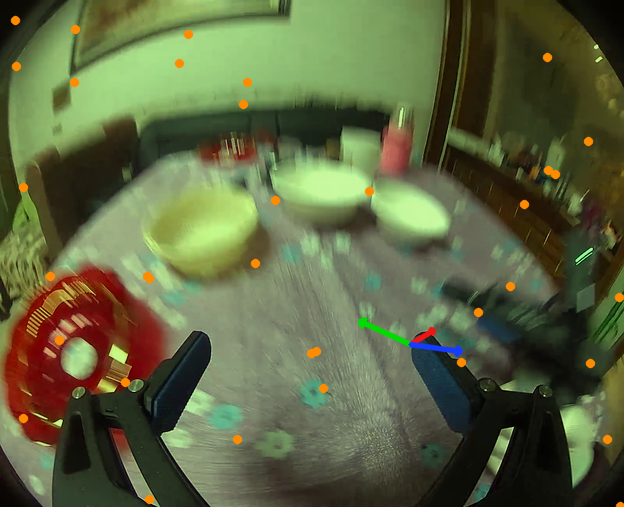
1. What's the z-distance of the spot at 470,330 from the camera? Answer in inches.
8.7 in
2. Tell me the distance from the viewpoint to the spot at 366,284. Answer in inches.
10.5 in
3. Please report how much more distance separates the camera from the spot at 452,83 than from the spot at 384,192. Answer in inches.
28.5 in
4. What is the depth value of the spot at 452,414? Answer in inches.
2.4 in
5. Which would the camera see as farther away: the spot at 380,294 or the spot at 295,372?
The spot at 380,294
